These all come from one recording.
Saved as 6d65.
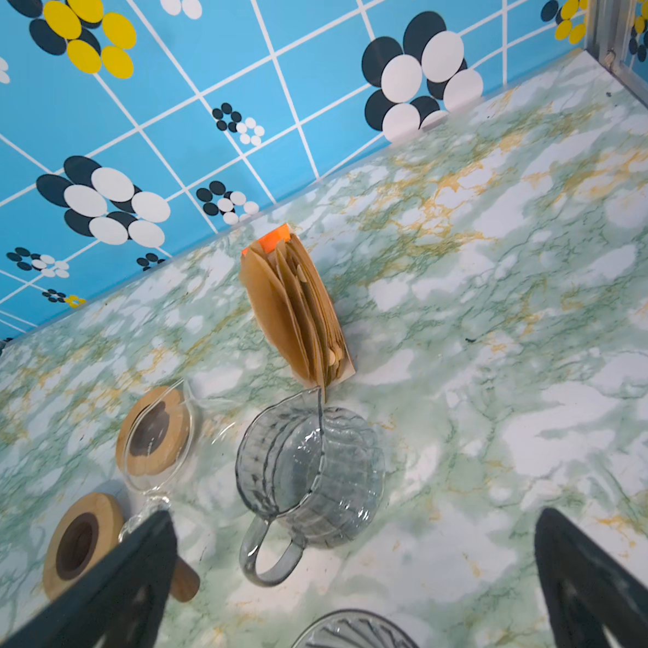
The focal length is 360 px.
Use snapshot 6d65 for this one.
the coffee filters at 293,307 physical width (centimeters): 7.0
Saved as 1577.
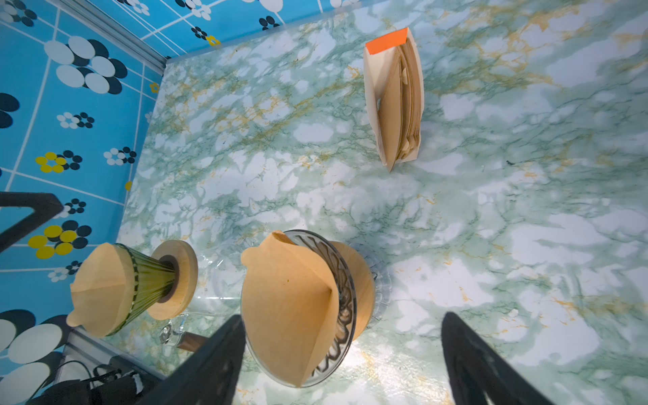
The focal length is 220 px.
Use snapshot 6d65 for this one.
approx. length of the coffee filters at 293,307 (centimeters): 15.5
